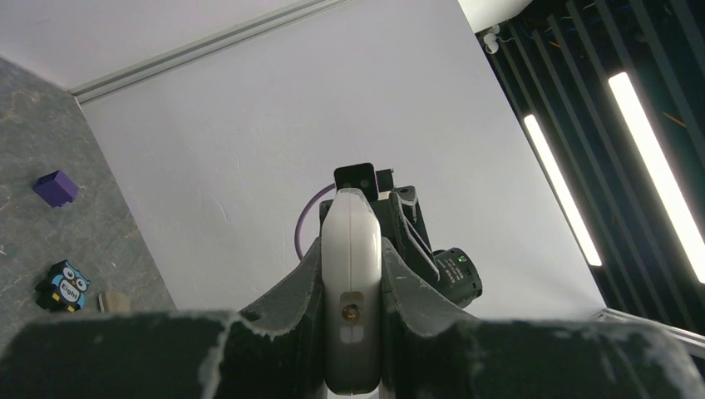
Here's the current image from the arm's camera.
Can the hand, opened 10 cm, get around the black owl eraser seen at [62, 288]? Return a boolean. true
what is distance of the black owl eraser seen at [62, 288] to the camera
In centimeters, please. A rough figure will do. 45 cm
